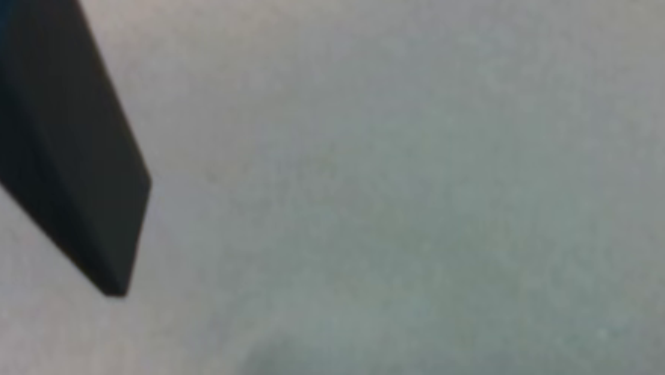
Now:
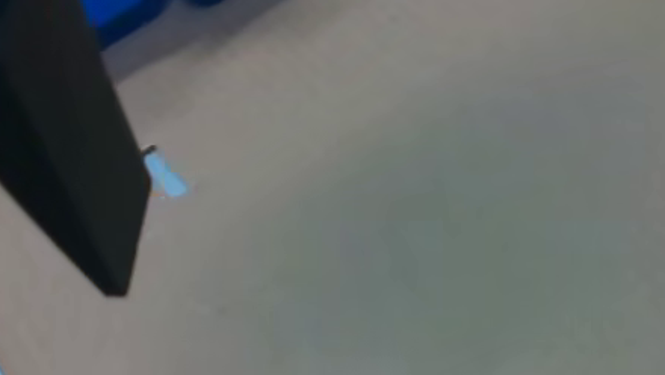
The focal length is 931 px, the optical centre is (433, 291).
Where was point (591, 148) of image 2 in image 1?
[530, 83]
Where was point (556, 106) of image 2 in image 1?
[466, 25]
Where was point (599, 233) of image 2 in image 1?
[555, 211]
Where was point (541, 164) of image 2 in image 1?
[443, 104]
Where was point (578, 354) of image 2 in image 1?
out of view
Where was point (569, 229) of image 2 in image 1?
[498, 204]
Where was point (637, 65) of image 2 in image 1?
out of view
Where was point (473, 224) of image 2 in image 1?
[316, 197]
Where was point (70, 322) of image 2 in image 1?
out of view
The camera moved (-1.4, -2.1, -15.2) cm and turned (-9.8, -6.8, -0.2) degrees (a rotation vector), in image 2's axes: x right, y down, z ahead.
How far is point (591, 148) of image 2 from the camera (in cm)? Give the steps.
In image 1: (530, 83)
Lens distortion: small
Without the rotation = (530, 83) rotated by (9.8, 6.8, 0.2) degrees = (654, -99)
Shift in y = -99 - 148 = -247 px
Pixels from centre = -99 - 291 = -390 px
Depth = (focal length · move down - pixels from centre · move ahead) / shift = (931 · (-2.1) - (-390) · (-15.2)) / (-247) = (-1955.1 - 5928) / (-247) = -7883.1 / (-247) = 31.9 cm
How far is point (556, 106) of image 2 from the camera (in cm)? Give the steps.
In image 1: (466, 25)
Lens distortion: small
Without the rotation = (466, 25) rotated by (9.8, 6.8, 0.2) degrees = (585, -162)
Shift in y = -162 - 106 = -268 px
Pixels from centre = -162 - 291 = -453 px
Depth = (focal length · move down - pixels from centre · move ahead) / shift = (931 · (-2.1) - (-453) · (-15.2)) / (-268) = (-1955.1 - 6885.6) / (-268) = -8840.7 / (-268) = 33.0 cm
